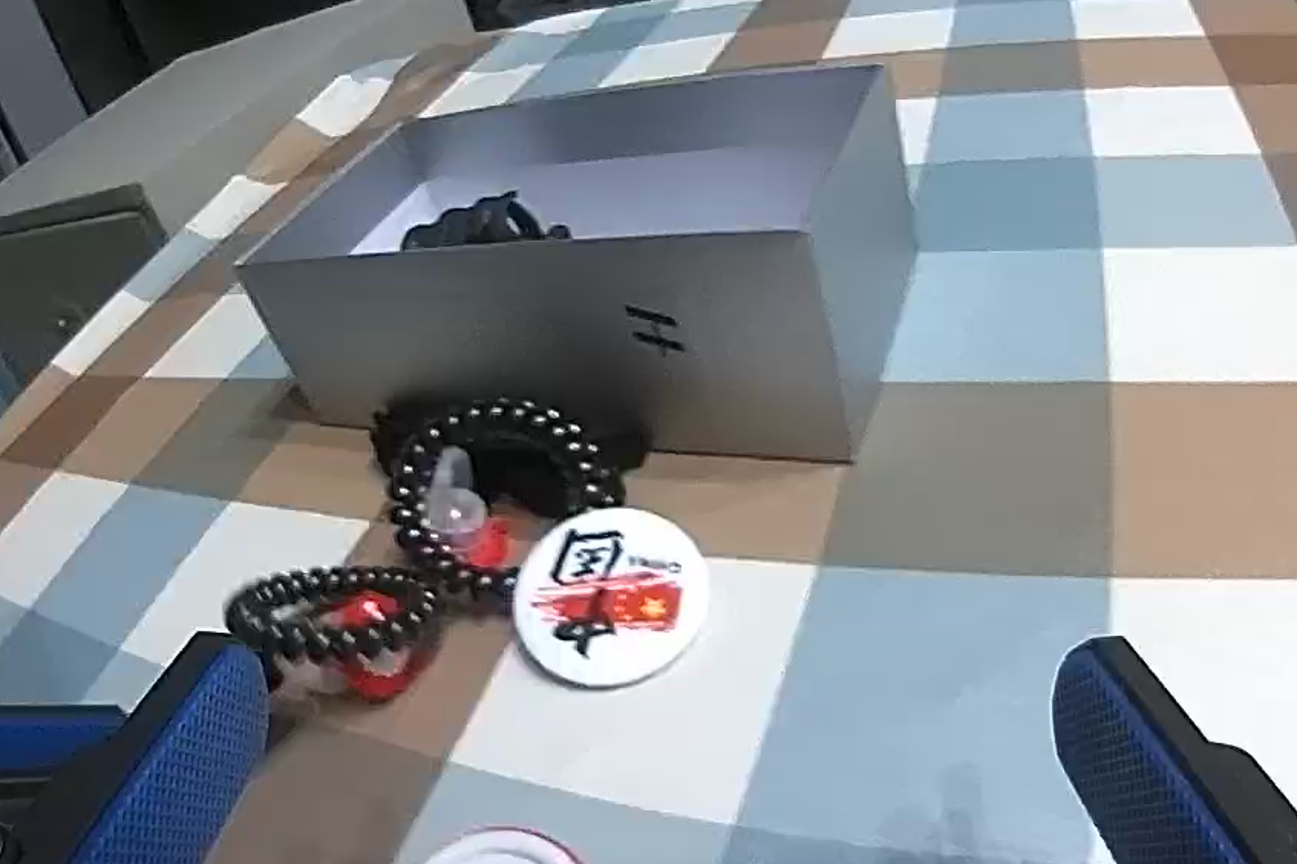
### From the camera, how far is the round white badge seen at [608, 599]?
[A] 5 inches [B] 8 inches
B

### Tell me the distance from the viewpoint to the grey box seen at [718, 302].
[A] 8 inches [B] 14 inches
A

### Let me know whether the round white badge seen at [608, 599] exceeds 3 inches in width.
[A] Yes [B] No
B

### How far is the grey box seen at [718, 302] located from the round white badge seen at [608, 599]?
[A] 3 inches [B] 5 inches [C] 4 inches
A

